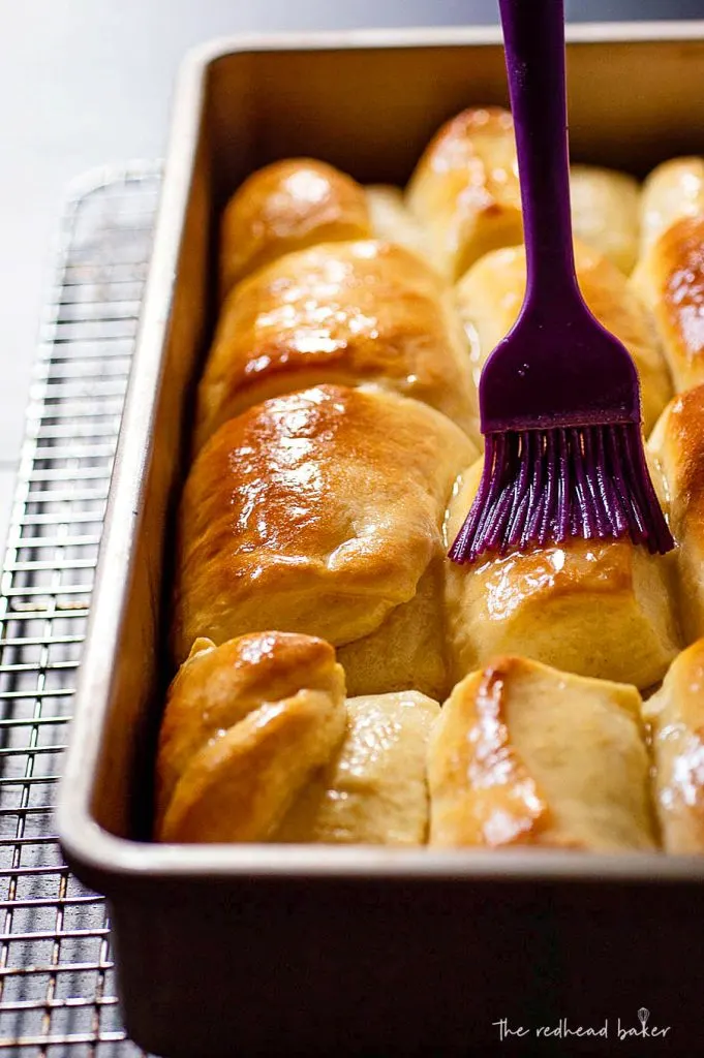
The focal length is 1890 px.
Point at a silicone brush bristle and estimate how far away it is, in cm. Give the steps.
Location: (562, 491)
Edges: (473, 503), (649, 480)
Size in the image = √((649 − 473)² + (503 − 480)²) = 177 px
Real size ≈ 3.8 cm
Distance from the camera = focal length × real size / size in the image = 1890 × 3.8 / 177 = 40.6 cm
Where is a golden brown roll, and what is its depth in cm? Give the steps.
Location: (325, 532)
Edges: (272, 399), (389, 689)
Size in the image = √((389 − 272)² + (689 − 399)²) = 313 px
Real size ≈ 6.7 cm
Distance from the camera = focal length × real size / size in the image = 1890 × 6.7 / 313 = 40.5 cm
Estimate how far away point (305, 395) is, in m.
0.43
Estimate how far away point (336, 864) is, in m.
0.33
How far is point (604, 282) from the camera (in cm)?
46.5
